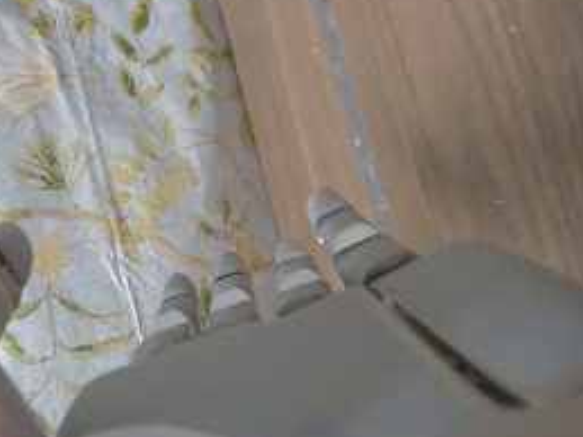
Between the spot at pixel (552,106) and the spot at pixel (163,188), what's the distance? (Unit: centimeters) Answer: roughly 37.9 centimeters
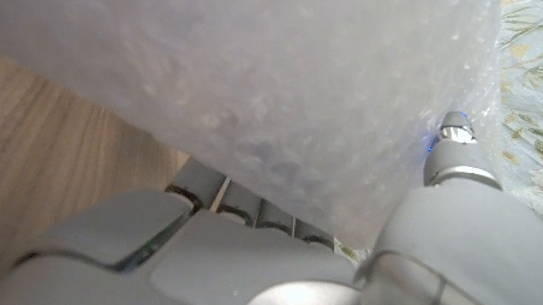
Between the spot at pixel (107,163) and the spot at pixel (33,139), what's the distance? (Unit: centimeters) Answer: roughly 4.7 centimeters
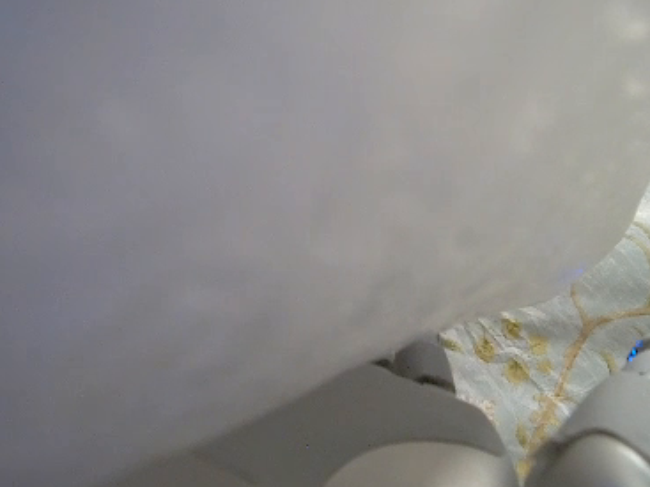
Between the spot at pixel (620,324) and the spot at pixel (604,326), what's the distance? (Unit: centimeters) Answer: roughly 1.8 centimeters
